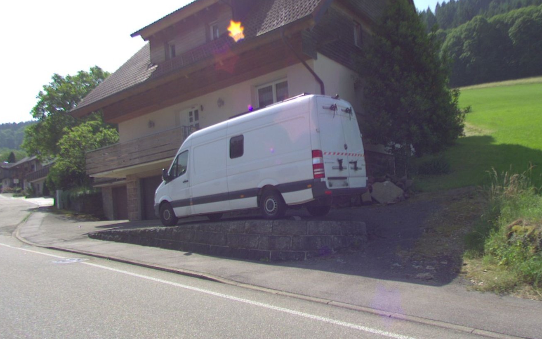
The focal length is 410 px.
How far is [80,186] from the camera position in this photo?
33136mm

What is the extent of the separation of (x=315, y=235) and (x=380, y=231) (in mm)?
1656

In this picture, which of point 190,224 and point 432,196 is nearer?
point 432,196

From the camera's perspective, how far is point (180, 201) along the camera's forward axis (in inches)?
462

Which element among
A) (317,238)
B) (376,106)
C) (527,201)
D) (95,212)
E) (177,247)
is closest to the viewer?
(527,201)

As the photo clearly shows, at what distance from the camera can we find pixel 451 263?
695cm

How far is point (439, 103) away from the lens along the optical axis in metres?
14.0

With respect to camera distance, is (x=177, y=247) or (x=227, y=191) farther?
(x=177, y=247)

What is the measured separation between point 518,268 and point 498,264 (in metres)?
0.52

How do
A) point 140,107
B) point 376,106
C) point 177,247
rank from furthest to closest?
point 140,107, point 376,106, point 177,247

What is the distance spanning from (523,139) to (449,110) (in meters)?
7.66

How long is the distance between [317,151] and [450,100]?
834 centimetres

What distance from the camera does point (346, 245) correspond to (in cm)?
867

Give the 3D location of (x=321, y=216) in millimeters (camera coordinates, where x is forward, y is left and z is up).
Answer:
(10491, -1310, -1193)

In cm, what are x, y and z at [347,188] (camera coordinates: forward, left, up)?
(886, -166, -41)

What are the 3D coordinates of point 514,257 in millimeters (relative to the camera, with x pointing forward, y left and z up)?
(6101, -3768, -1308)

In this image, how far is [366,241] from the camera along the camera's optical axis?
8868mm

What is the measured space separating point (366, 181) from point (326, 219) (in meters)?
1.34

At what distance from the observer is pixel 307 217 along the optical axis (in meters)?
10.3

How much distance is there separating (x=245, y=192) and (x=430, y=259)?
14.8 ft

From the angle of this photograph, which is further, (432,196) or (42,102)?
(42,102)

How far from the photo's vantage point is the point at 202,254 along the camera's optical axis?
1026 centimetres

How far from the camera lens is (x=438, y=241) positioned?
807cm
